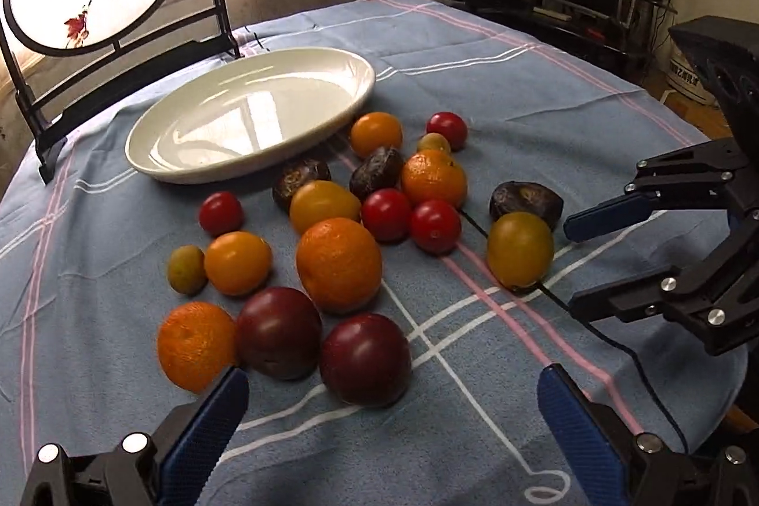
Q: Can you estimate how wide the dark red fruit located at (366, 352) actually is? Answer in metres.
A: approximately 0.036 m
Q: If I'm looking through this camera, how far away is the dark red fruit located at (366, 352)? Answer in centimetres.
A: approximately 13.2 cm
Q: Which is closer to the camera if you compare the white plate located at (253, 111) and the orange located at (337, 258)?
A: the orange
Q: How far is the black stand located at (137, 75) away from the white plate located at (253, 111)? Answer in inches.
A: approximately 11.0 in
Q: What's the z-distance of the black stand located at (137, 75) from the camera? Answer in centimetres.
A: approximately 37.4 cm
